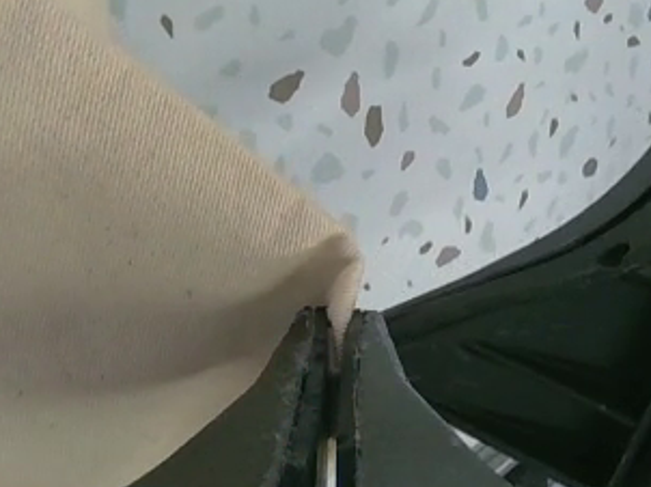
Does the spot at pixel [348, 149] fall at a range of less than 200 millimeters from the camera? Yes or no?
no
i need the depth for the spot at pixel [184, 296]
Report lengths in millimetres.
160
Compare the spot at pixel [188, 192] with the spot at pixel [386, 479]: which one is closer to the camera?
spot at pixel [386, 479]
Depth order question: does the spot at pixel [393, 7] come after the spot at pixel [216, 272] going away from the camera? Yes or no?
yes
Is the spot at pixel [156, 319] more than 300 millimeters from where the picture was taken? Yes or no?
no
